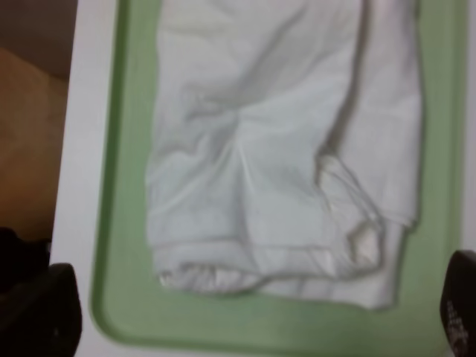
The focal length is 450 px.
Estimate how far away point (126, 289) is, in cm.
31.3
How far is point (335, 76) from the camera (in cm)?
29.5
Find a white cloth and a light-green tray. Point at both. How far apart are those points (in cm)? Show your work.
White cloth: pixel (253, 208), depth ≈ 28.9 cm
Light-green tray: pixel (141, 314), depth ≈ 30.9 cm
Offset across the image ≈ 10.5 cm
Depth offset = 30.9 − 28.9 = 2.0 cm
Distance = √(offset across the image² + depth offset²) = √(10.5² + 2.0²) = 10.7 cm
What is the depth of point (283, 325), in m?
0.30
